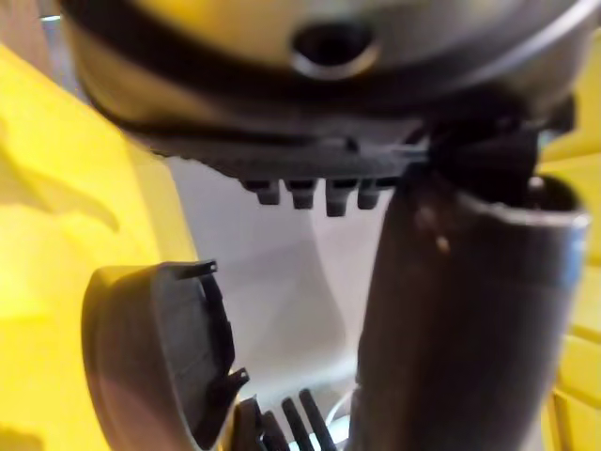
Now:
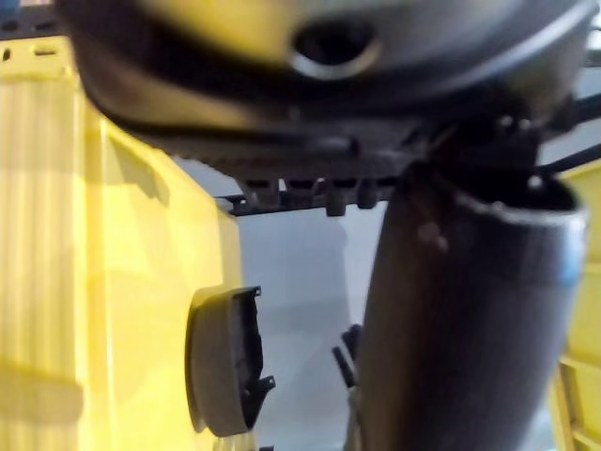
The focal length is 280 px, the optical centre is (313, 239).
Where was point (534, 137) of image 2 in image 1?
on the gripper
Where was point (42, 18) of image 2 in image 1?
out of view
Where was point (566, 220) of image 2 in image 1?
on the gripper
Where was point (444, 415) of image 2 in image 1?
on the gripper
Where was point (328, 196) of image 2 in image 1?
on the gripper
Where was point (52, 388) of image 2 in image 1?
out of view
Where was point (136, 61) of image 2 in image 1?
on the gripper
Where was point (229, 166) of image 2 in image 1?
on the gripper
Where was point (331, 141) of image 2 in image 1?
on the gripper
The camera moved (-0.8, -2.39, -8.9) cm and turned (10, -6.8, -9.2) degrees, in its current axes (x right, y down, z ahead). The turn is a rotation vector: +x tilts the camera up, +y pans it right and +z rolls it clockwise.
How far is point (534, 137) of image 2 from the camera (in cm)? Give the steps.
Same point in image 1: it moves with the camera, so can't triangulate
Depth: about 5.0 cm
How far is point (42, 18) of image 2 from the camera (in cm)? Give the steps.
Same point in image 1: out of view, so can't triangulate
Depth: about 14.9 cm
